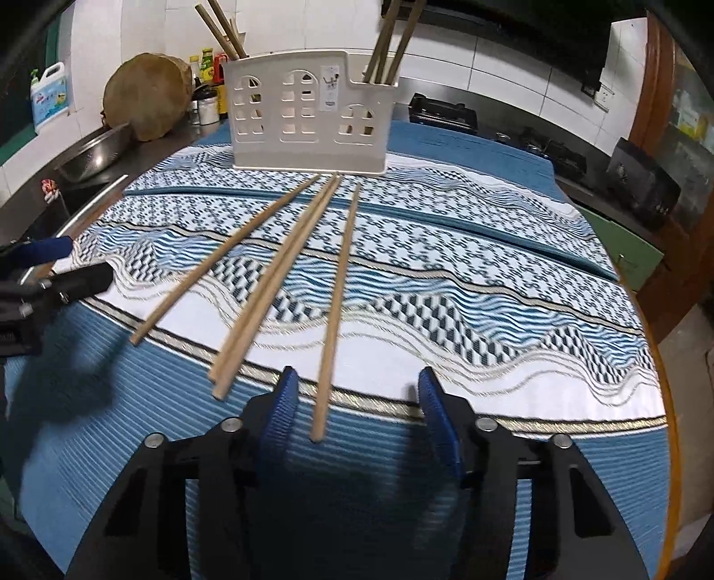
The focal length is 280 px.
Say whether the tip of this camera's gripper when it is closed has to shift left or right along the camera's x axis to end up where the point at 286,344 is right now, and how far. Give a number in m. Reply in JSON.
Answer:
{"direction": "left", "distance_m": 0.040}

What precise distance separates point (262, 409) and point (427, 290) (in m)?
0.132

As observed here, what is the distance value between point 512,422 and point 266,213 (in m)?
0.237

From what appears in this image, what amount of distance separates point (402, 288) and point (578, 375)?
14.3cm

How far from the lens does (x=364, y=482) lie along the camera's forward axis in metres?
0.104

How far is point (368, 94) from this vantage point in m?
0.213

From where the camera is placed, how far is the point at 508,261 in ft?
0.679

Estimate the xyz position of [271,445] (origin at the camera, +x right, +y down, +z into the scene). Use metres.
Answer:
(-0.026, 0.044, 0.075)

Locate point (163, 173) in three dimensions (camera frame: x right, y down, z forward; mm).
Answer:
(-280, -190, 296)

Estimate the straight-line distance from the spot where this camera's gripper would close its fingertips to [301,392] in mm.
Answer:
29

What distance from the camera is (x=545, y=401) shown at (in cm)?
12.9

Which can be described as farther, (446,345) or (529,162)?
(529,162)

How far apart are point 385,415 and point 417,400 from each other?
0.72 inches

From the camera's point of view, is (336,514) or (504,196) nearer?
(336,514)

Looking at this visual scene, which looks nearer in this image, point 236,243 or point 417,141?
point 236,243

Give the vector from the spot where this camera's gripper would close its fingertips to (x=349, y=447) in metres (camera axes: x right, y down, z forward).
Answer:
(-0.004, 0.030, -0.014)

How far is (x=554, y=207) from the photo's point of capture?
297mm

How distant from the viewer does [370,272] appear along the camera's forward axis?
187mm

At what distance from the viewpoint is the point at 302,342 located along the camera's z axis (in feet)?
0.491

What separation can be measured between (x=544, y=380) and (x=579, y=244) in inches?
8.52

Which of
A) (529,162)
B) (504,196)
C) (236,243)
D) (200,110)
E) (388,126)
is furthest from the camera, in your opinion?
(200,110)

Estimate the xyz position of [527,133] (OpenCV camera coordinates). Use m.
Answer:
(0.616, -0.610, 0.699)

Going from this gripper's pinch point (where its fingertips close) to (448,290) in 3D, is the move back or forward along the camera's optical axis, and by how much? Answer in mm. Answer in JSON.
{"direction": "forward", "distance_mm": 48}

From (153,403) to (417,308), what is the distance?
17.0 cm

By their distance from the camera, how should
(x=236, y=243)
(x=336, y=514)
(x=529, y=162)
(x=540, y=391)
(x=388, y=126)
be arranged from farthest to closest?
(x=529, y=162) > (x=388, y=126) > (x=236, y=243) > (x=540, y=391) > (x=336, y=514)

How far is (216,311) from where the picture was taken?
15.8cm

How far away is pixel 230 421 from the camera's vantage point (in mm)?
74
